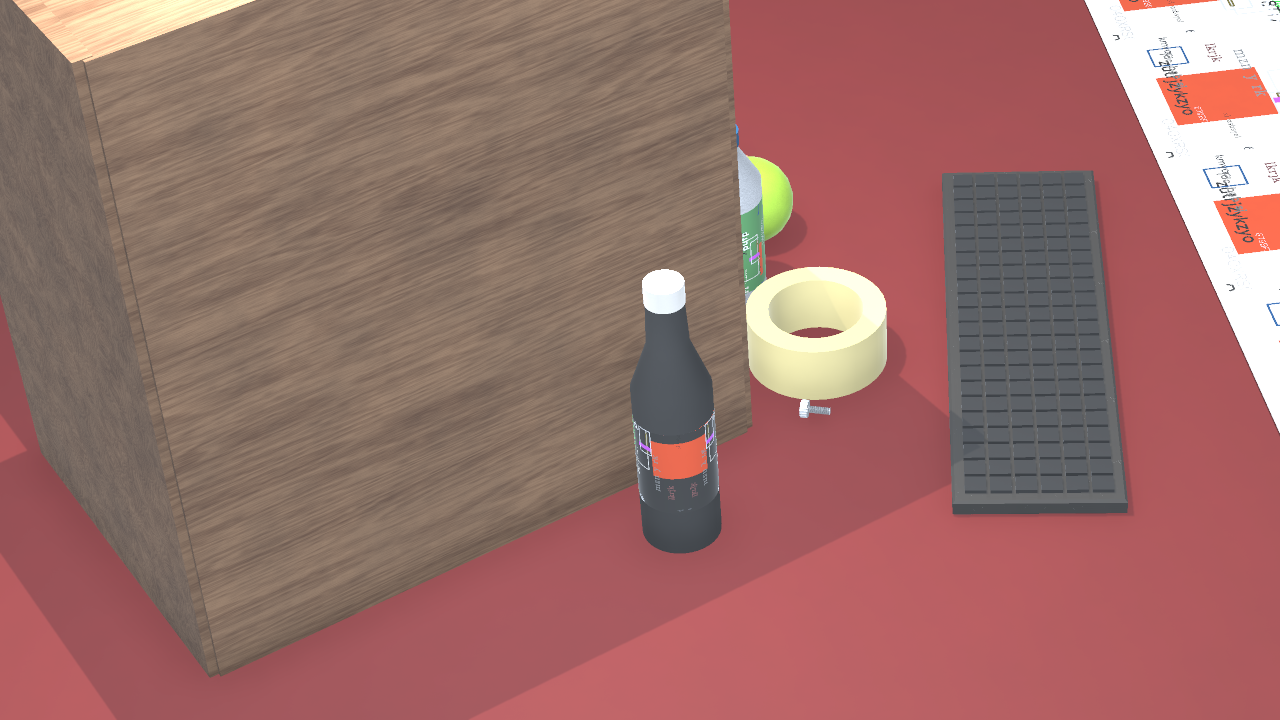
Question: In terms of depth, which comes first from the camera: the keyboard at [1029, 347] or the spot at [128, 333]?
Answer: the spot at [128, 333]

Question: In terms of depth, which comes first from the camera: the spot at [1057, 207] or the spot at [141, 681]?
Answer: the spot at [141, 681]

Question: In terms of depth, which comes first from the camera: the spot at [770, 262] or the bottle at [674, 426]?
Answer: the bottle at [674, 426]

